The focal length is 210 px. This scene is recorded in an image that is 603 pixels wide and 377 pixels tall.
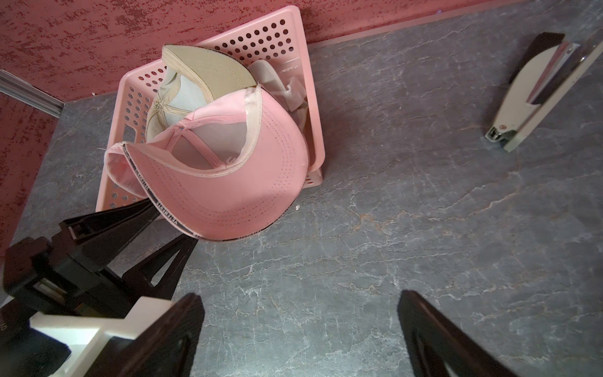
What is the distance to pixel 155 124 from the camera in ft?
1.280

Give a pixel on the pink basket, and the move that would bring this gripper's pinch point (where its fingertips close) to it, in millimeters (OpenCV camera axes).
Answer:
(312, 98), offset (19, -152, 170)

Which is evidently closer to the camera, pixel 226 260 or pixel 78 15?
pixel 226 260

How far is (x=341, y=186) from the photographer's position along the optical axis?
308 millimetres

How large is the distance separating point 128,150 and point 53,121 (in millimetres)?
726

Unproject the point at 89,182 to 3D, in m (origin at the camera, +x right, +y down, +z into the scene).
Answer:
(-0.450, -0.003, 0.455)

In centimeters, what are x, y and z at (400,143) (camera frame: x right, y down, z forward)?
(14.8, -5.5, 30.3)

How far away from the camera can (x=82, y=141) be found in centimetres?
50.2

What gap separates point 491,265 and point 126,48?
2.324ft

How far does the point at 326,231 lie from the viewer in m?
0.297

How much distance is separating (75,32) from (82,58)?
73 mm

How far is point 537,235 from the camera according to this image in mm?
235

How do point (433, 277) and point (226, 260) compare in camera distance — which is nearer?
point (433, 277)

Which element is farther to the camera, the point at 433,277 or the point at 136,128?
the point at 136,128

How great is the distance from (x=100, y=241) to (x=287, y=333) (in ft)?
0.745

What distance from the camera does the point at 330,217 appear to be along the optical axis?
0.301 m

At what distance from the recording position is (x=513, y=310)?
0.224 metres

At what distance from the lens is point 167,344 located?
0.231 feet

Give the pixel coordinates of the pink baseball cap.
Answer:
(228,183)

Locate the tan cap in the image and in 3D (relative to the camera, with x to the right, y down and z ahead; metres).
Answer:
(209, 72), at (-0.133, -0.158, 0.319)
